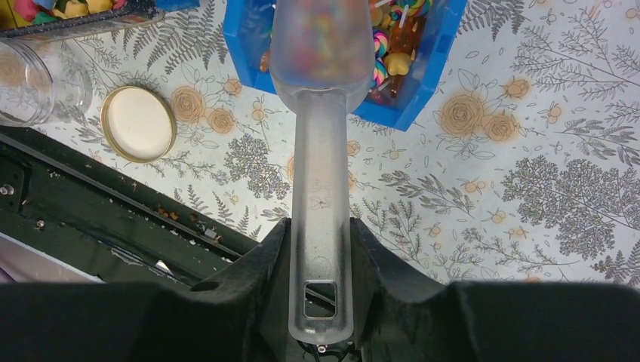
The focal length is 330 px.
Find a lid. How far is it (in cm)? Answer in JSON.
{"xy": [136, 116], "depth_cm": 36.5}
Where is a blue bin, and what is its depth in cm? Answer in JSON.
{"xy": [238, 16], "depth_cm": 22.1}
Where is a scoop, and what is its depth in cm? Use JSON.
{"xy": [321, 65], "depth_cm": 14.8}
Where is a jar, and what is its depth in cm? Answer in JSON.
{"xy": [45, 82], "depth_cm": 36.7}
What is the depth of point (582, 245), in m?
0.35
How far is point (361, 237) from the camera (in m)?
0.11
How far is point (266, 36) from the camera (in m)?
0.28
